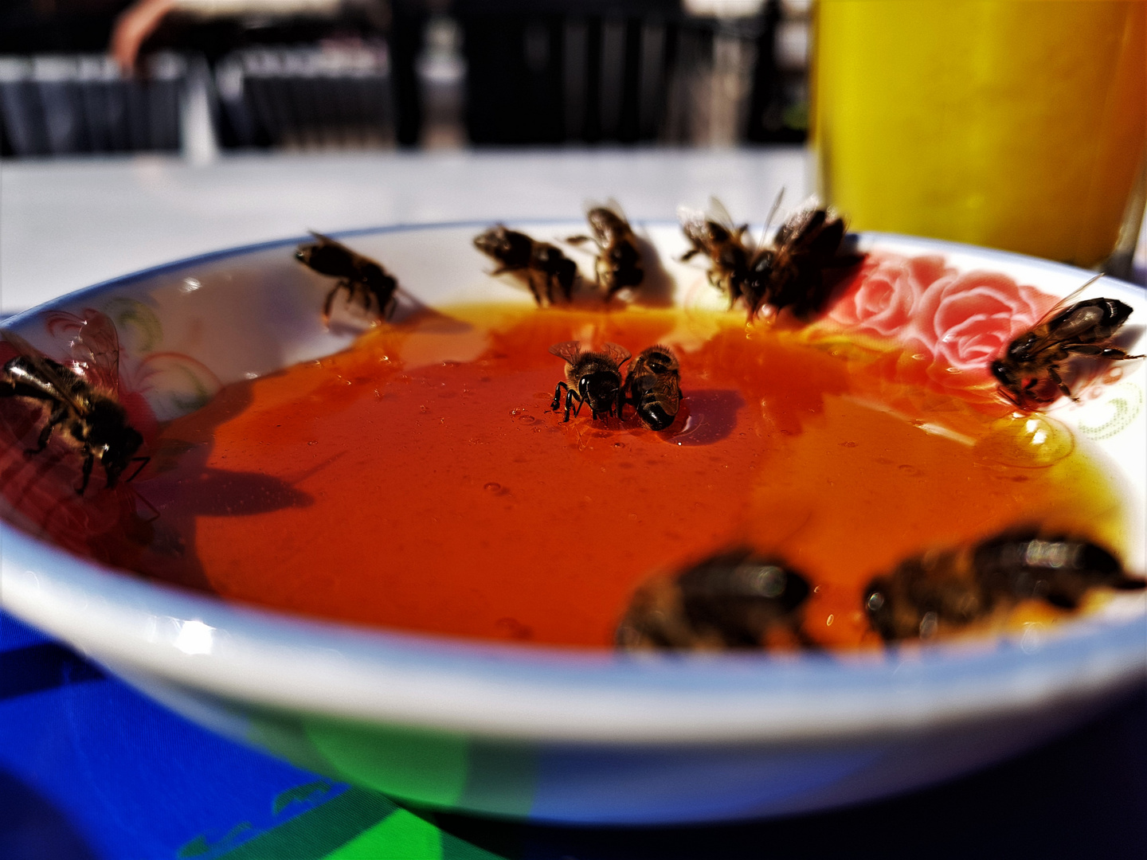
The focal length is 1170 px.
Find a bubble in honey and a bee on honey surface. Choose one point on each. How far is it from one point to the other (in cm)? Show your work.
Bubble in honey: pixel (1027, 442), depth ≈ 11.1 cm
Bee on honey surface: pixel (717, 604), depth ≈ 7.2 cm
Offset across the image ≈ 3.5 cm
Depth offset = 11.1 − 7.2 = 3.9 cm
Straight-line distance = √(offset across the image² + depth offset²) = √(3.5² + 3.9²) = 5.2 cm
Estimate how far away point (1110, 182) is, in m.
0.142
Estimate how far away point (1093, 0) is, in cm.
13.2
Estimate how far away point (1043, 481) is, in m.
0.104
